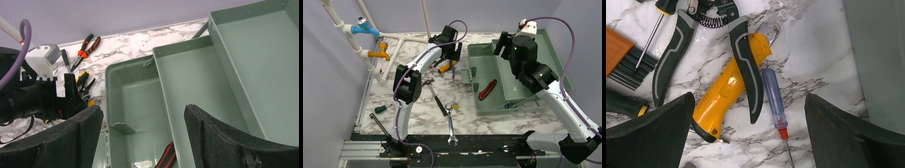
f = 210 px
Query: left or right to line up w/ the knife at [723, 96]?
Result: Left
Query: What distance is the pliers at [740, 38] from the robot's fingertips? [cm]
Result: 6.7 centimetres
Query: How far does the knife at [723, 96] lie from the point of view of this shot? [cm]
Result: 21.0 centimetres
